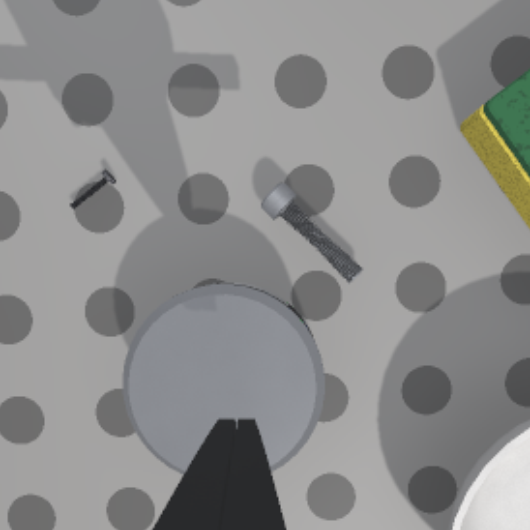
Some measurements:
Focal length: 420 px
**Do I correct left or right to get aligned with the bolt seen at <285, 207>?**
right

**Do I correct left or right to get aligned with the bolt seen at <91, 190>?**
left

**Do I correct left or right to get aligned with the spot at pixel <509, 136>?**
right

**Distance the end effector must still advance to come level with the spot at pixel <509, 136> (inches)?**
2.3

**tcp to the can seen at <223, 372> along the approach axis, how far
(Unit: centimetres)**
4.1

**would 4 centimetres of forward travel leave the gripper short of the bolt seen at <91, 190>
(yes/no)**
Yes

